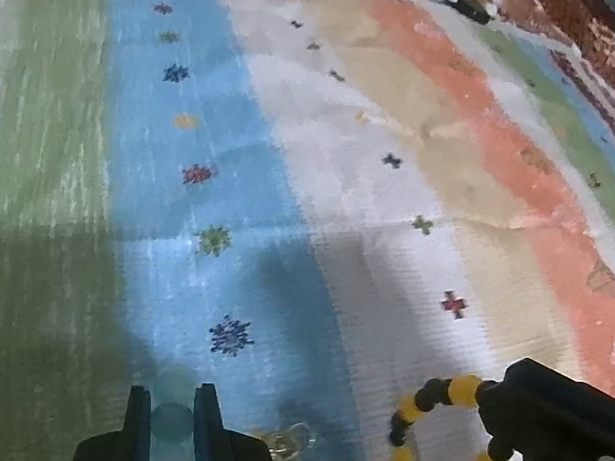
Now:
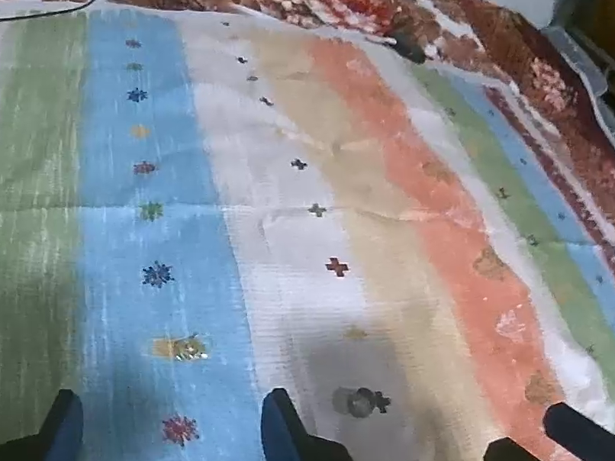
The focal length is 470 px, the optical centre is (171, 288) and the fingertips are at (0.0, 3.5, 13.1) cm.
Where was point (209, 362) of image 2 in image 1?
out of view
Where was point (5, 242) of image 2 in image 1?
[16, 301]
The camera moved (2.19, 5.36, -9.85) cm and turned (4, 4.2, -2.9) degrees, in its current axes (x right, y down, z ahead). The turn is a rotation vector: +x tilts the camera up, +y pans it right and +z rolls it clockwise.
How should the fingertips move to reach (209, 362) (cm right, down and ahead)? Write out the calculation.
Match in image 1: out of view, so can't triangulate
Depth ≈ 30.1 cm
Right of the camera = (x − centre x) × depth / focal length = (209 − 171) × 30.1 / 470 = 2.4 cm
Down from the camera = (y − centre y) × depth / focal length = (362 − 288) × 30.1 / 470 = 4.7 cm
From the fingertips = (right, down, depth) − fingertips = (2.4, 4.7, 30.1) − (0.0, 3.5, 13.1) = (2.4, 1.2, 17.0) cm
Between the fingers? no
